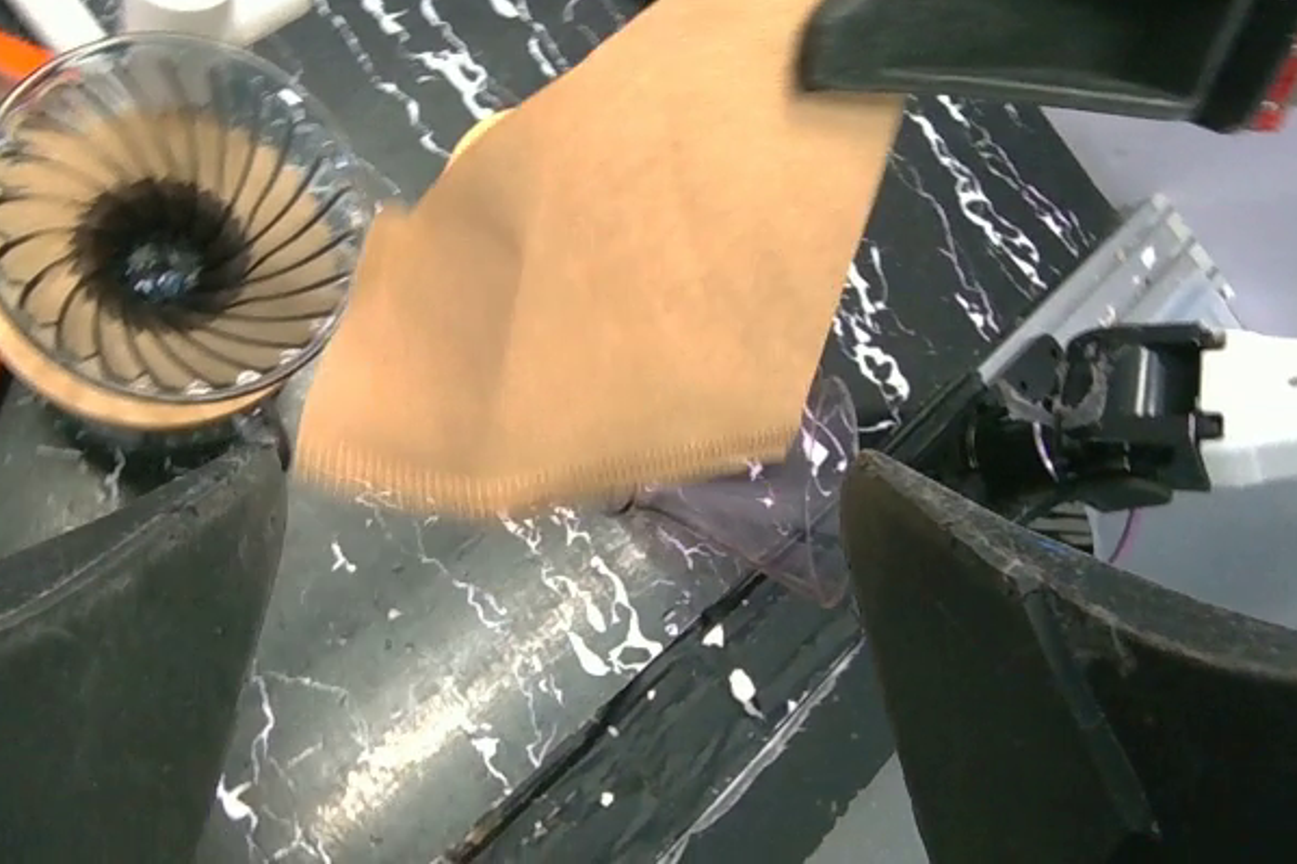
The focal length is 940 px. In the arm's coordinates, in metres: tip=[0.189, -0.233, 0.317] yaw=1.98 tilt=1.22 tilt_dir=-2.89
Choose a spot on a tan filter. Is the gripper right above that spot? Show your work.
Tan filter: at (574, 354)
Where the gripper would land: (535, 475)
Gap right in the image: about 0.003 m
Gap up in the image: about 0.019 m
Image right, in the arm's axes = (cos(yaw), sin(yaw)) = (cos(1.98), sin(1.98)) = (-0.398, 0.917)
Image up, in the arm's axes = (-sin(yaw), cos(yaw)) = (-0.917, -0.398)
Move = gap right * image right + gap up * image up = 0.003 * (-0.398, 0.917) + 0.019 * (-0.917, -0.398) = (-0.019, -0.005) m
New position = tip + move = (0.189, -0.233) + (-0.019, -0.005) = (0.170, -0.238) m
Length of the move = sqrt((-0.019)^2 + (-0.005)^2) = 0.01965 m
Lined up (within 0.02 m)? 0.01965 < 0.02, so yes
